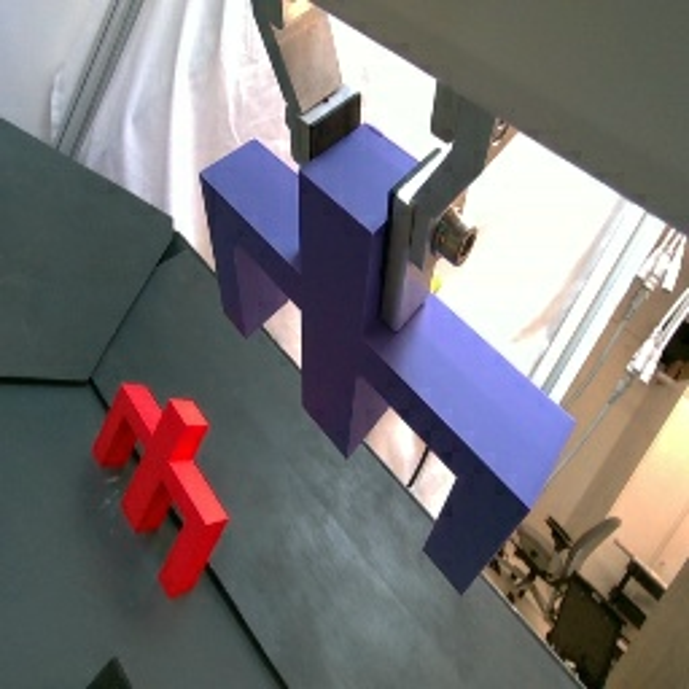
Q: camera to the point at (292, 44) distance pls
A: It's 11.8 cm away.
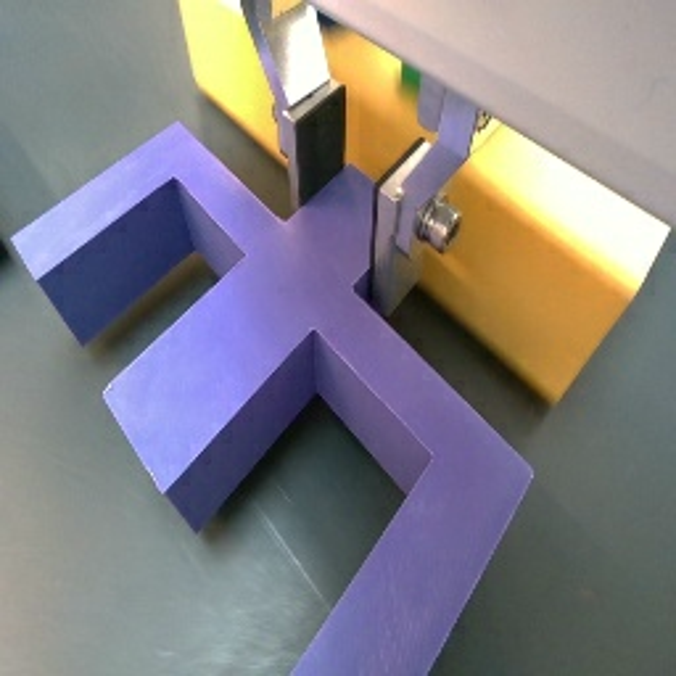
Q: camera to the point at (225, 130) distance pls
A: It's 23.2 cm away.
